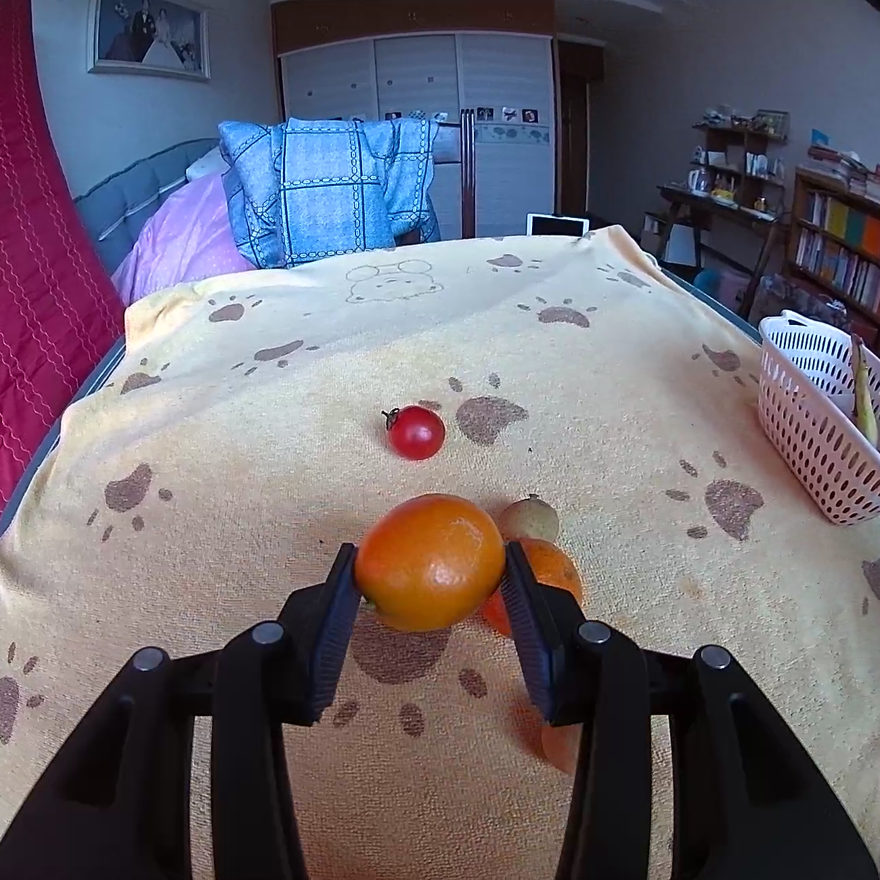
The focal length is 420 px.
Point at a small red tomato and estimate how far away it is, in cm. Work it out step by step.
Position in the image: (418, 432)
Edge pixels: (388, 439), (444, 426)
Apparent size = sqrt((444 - 388)**2 + (439 - 426)**2) = 57 px
Actual size ~ 3.1 cm
Depth = focal length * actual size / apparent size = 420 * 3.1 / 57 = 22.8 cm
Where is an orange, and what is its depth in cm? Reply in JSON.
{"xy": [428, 563], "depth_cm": 9.8}
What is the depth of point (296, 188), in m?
0.553
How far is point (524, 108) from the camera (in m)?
2.643
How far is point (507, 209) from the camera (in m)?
3.243
